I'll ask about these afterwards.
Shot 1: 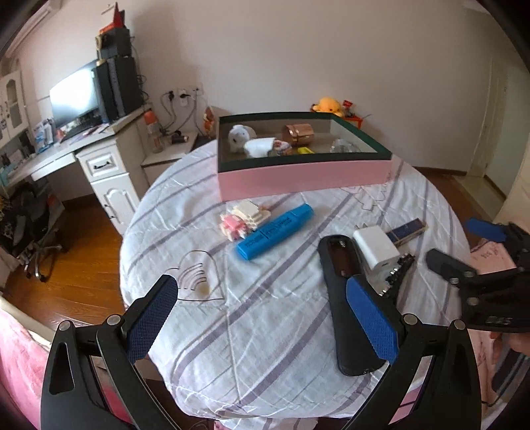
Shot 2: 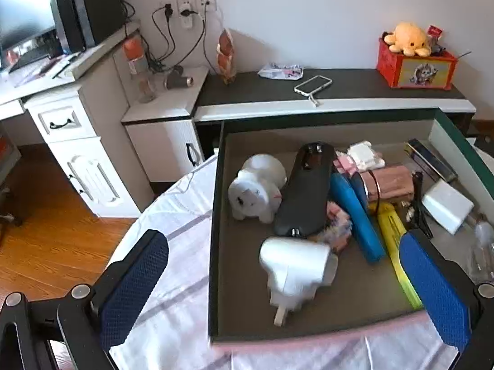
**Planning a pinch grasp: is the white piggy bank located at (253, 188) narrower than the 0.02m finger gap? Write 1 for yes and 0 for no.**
0

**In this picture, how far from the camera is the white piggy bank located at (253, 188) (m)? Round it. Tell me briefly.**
Approximately 0.24m.

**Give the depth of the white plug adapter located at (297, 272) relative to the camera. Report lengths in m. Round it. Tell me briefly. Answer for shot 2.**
That's 0.19m.

